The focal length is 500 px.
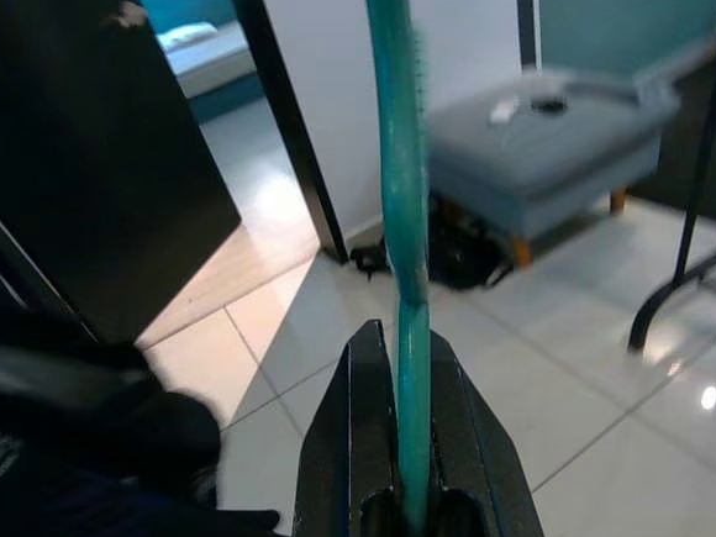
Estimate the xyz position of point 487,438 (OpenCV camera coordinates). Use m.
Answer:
(0.019, 0.025, 0.073)

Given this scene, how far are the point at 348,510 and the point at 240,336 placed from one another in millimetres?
1271

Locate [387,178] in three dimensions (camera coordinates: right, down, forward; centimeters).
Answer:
(0.3, -1.1, 6.1)

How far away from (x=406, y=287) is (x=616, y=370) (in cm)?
104.9

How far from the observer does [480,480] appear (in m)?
0.07

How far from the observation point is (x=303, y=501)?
6.6 centimetres

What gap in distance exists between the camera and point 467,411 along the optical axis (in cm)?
7.6

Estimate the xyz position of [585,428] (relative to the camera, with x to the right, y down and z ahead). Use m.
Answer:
(0.418, 0.294, 0.904)

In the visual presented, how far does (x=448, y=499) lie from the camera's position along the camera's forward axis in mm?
66

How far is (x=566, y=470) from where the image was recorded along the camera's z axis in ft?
2.84

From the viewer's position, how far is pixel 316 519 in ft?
0.20

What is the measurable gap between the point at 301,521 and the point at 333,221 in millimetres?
1310

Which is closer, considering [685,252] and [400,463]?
[400,463]

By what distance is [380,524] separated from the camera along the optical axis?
0.206ft

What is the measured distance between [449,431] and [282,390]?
3.578ft

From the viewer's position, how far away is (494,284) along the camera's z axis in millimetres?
1223

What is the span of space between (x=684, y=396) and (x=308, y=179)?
0.97m

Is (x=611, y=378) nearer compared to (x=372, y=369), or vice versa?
(x=372, y=369)

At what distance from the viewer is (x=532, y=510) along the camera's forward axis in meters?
0.06

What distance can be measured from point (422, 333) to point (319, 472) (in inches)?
0.93

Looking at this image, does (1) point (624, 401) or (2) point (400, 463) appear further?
(1) point (624, 401)
